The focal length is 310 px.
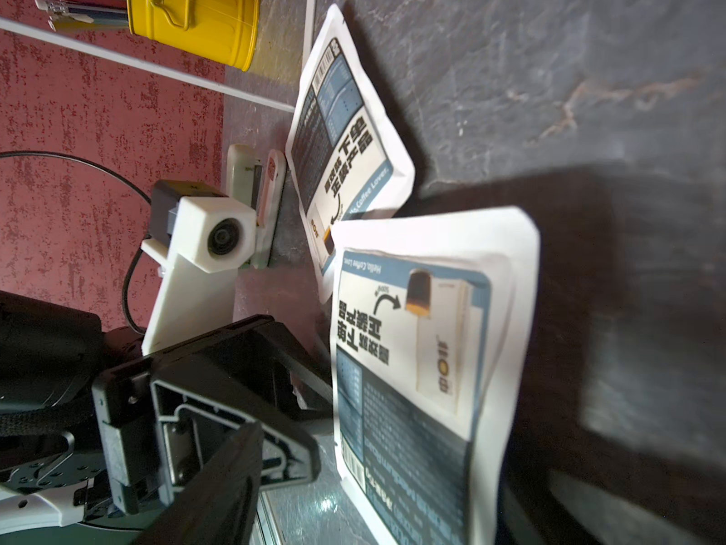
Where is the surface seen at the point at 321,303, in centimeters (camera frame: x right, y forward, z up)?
(-2.5, 18.4, -1.7)

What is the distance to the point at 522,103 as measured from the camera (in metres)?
0.085

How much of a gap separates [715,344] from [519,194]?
0.049m

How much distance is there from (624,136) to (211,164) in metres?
0.654

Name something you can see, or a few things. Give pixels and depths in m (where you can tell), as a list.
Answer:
- pale elongated case (257, 202)
- yellow pen bucket (197, 23): 0.302 m

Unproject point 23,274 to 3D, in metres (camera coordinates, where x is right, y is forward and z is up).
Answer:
(-0.551, 0.484, -0.003)

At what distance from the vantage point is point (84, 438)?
0.664ft

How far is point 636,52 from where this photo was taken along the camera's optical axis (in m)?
0.064

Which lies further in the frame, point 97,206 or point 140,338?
point 97,206

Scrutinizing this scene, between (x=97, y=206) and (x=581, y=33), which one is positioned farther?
(x=97, y=206)

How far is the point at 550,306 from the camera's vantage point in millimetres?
80

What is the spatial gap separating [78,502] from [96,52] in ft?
1.136

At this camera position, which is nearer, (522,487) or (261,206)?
(522,487)

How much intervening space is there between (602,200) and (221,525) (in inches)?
4.51

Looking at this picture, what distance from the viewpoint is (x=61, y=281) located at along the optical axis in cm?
51.1

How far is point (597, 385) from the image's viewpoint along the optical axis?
0.071 m

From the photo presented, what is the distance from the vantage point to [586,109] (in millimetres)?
72

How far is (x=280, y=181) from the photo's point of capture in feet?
0.825
